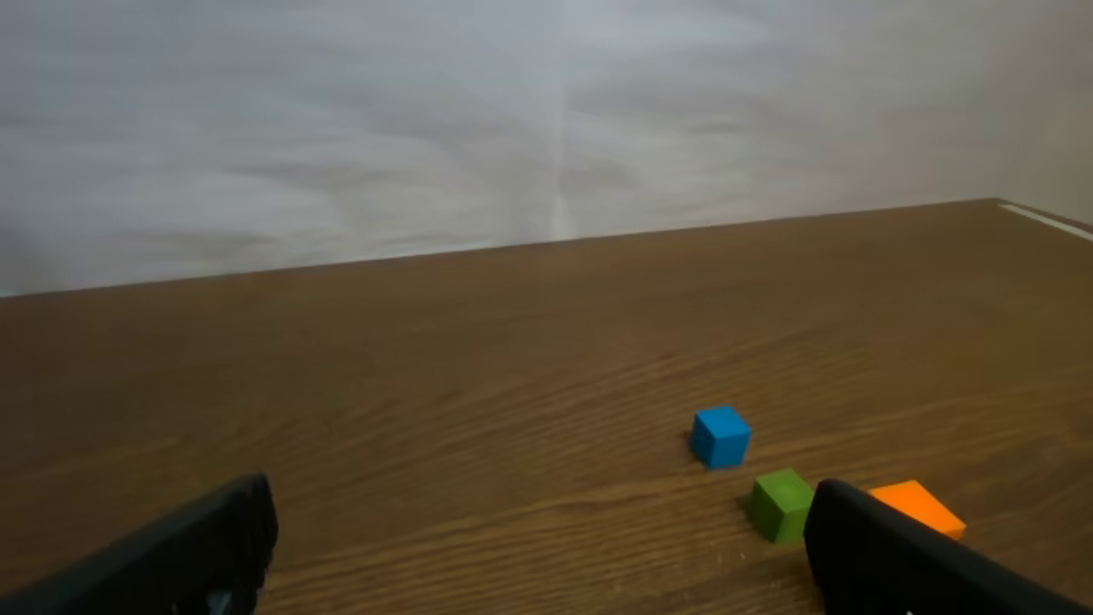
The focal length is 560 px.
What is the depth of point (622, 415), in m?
0.401
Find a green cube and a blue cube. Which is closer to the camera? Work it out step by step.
Green cube: pixel (783, 494), depth ≈ 30.8 cm
Blue cube: pixel (719, 436), depth ≈ 34.6 cm
Depths: 30.8 < 34.6
Closer: green cube
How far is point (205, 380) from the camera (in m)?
0.425
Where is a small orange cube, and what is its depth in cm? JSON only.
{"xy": [909, 496], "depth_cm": 24.4}
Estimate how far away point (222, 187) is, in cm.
54.6
